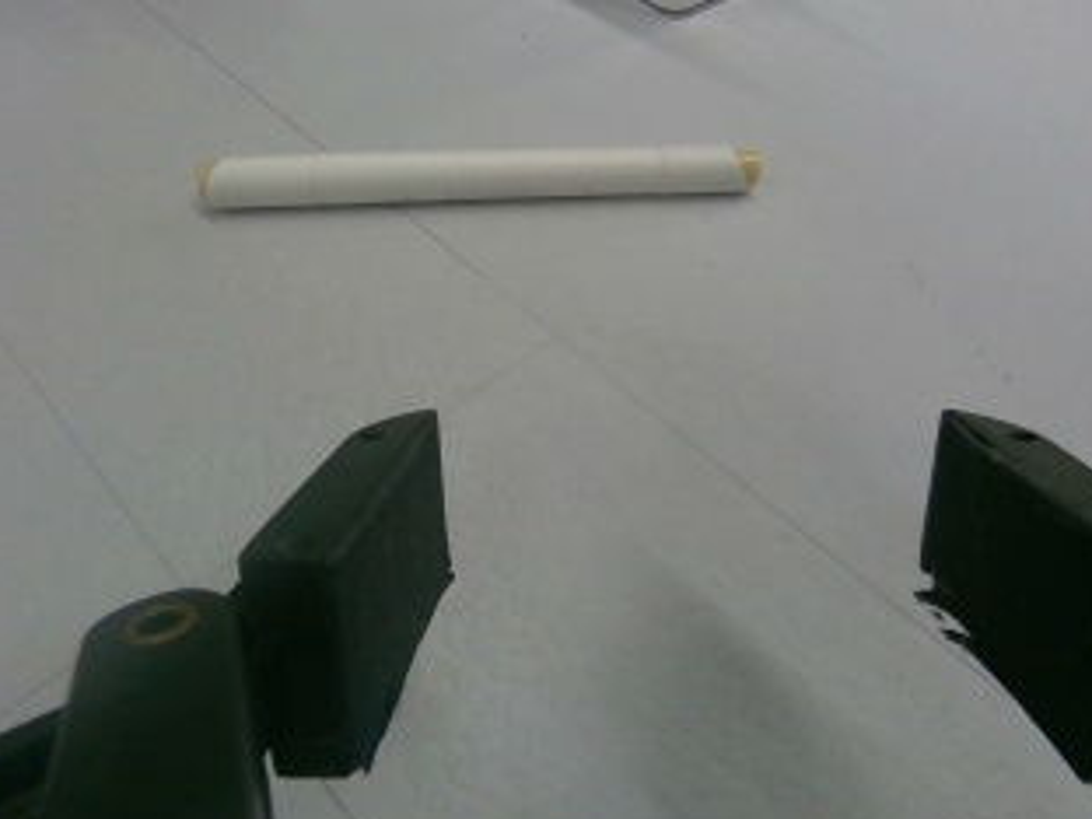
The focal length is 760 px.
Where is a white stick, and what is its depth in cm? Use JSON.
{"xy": [474, 173], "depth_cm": 20.1}
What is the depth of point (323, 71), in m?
0.24
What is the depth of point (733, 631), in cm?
14.2
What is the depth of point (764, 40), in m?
0.27
